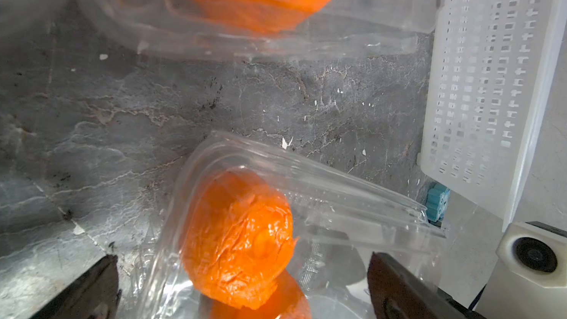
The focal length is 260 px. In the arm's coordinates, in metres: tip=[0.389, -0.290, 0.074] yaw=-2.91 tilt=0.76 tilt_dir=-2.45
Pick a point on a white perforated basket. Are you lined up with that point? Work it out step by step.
White perforated basket: at (502, 17)
Spot straight below the gripper: (177, 216)
Gap right in the image ≈ 0.324 m
Gap up in the image ≈ 0.126 m
Image right, in the arm's axes = (cos(yaw), sin(yaw)) = (cos(-2.91), sin(-2.91)) = (-0.973, -0.230)
Image up, in the arm's axes = (-sin(yaw), cos(yaw)) = (0.230, -0.973)
Move = gap right × image right + gap up × image up = 0.324 × (-0.973, -0.230) + 0.126 × (0.230, -0.973) = (-0.286, -0.197) m
Goal = tip + move = (0.389, -0.290) + (-0.286, -0.197) = (0.103, -0.487) m
Length of the move = √((-0.286)² + (-0.197)²) = 0.347 m
Lined up (within 0.02 m)? 0.347 ≥ 0.02, so no
